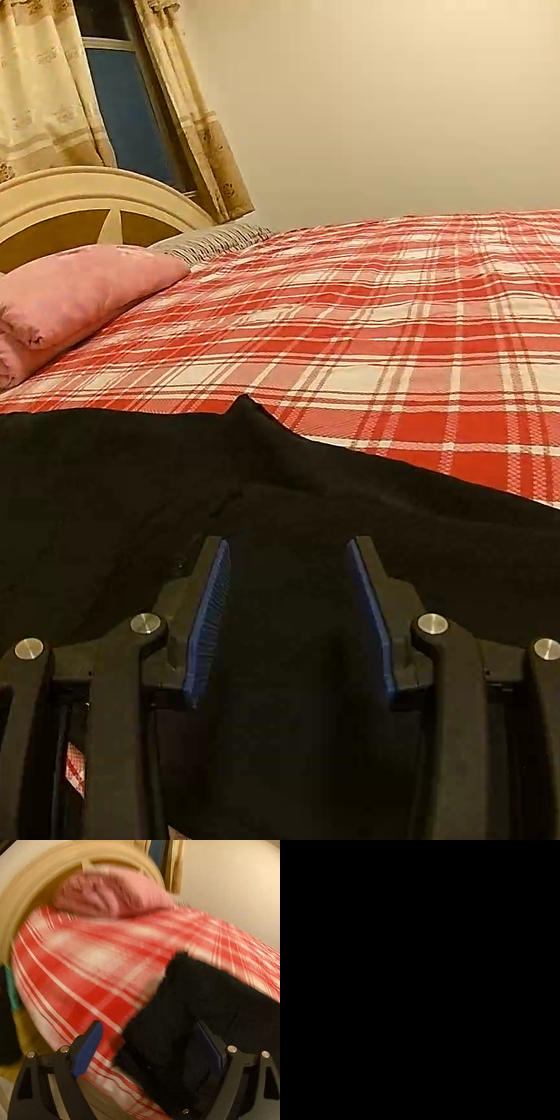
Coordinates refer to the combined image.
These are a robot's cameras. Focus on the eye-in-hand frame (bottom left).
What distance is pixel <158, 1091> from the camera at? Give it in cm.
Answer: 8.7 cm
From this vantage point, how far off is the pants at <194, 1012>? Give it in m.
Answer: 0.119 m
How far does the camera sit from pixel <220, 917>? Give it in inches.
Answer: 58.1 in
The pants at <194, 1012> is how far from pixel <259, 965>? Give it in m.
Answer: 0.452 m
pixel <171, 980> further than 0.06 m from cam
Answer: yes
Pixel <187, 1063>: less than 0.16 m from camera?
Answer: yes
